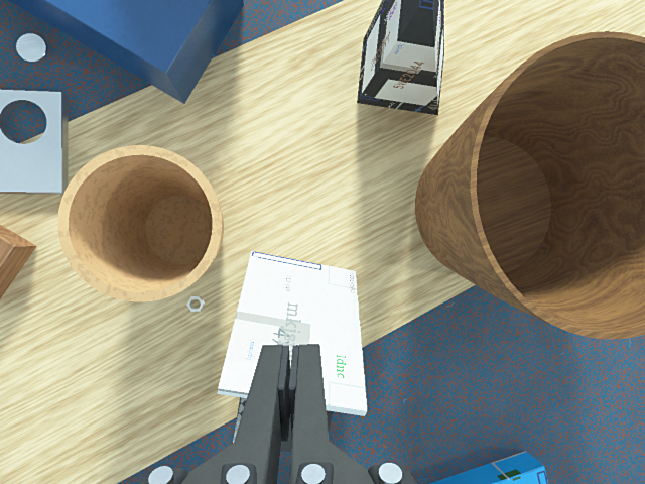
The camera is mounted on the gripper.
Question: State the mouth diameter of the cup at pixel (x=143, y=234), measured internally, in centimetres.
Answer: Around 6.4 cm

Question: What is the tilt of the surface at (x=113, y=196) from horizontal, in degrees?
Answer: Around 85°

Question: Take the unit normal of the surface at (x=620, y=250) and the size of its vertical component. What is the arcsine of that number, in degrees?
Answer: Around 9°

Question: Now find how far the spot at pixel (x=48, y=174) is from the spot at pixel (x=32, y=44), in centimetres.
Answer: Around 8.8 cm

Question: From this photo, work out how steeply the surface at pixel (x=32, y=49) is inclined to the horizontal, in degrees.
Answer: Around 0°

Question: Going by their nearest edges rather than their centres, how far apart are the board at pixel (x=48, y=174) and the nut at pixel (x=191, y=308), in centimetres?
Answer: Around 10.7 cm

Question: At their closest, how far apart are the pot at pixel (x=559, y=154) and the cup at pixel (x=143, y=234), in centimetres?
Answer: Around 11.5 cm

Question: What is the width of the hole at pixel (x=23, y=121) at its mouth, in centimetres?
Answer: Around 2.9 cm

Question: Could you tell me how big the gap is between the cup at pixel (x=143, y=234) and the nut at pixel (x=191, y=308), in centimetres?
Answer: Around 1.8 cm

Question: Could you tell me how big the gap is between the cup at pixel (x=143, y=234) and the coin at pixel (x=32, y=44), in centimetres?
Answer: Around 11.6 cm

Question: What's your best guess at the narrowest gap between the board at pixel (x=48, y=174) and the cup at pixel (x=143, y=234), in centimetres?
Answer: Around 4.9 cm

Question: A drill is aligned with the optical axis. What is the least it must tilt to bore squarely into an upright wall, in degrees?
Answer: Around 82°

